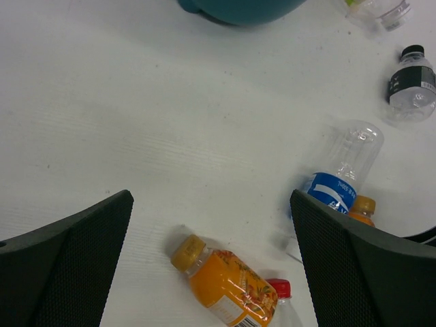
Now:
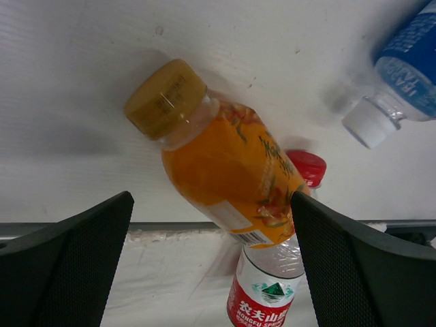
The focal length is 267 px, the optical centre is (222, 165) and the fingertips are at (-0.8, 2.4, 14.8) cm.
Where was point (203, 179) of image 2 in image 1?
[210, 286]
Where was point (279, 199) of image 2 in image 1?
[253, 292]
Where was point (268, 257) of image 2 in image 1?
out of view
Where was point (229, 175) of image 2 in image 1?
[223, 281]
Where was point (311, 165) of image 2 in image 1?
[280, 283]
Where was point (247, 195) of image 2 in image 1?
[234, 291]
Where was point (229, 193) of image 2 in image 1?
[224, 291]
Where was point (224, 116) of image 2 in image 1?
[215, 254]
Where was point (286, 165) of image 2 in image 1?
[254, 275]
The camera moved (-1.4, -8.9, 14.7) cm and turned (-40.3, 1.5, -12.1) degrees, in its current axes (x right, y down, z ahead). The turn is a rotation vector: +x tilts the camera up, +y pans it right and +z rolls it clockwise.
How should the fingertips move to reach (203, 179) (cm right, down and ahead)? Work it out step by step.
Match in image 1: (210, 286)
Lens distortion: small
Corrected for the turn = (210, 286) rotated by (40.3, -1.5, 12.1) degrees = (200, 84)
Parallax in y = 84 - 179 = -95 px
Pixels from centre = 84 - 165 = -81 px
Depth = (focal length * move down - pixels from centre * move ahead) / parallax = (267 * (-8.9) - (-81) * 14.7) / (-95) = (-2376.3 - (-1190.7)) / (-95) = -1185.6 / (-95) = 12.5 cm
Right of the camera = (x - centre x) * depth / focal length = (203 - 222) * 12.5 / 267 = -0.9 cm
Down from the camera = (y - centre y) * depth / focal length = (179 - 165) * 12.5 / 267 = 0.7 cm
From the fingertips = (right, down, depth) - fingertips = (-0.9, 0.7, 12.5) - (-0.8, 2.4, 14.8) = (-0.1, -1.7, -2.3) cm
If I closed now, would that point be between the fingertips? no
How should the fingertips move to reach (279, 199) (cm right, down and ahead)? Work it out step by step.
Match in image 1: (253, 292)
Lens distortion: small
Corrected for the turn = (253, 292) rotated by (40.3, -1.5, 12.1) degrees = (238, 98)
Parallax in y = 98 - 199 = -101 px
Pixels from centre = 98 - 165 = -67 px
Depth = (focal length * move down - pixels from centre * move ahead) / parallax = (267 * (-8.9) - (-67) * 14.7) / (-101) = (-2376.3 - (-984.9)) / (-101) = -1391.4 / (-101) = 13.8 cm
Right of the camera = (x - centre x) * depth / focal length = (279 - 222) * 13.8 / 267 = 2.9 cm
Down from the camera = (y - centre y) * depth / focal length = (199 - 165) * 13.8 / 267 = 1.8 cm
From the fingertips = (right, down, depth) - fingertips = (2.9, 1.8, 13.8) - (-0.8, 2.4, 14.8) = (3.7, -0.6, -1.0) cm
If I closed now, would that point be between the fingertips? maybe
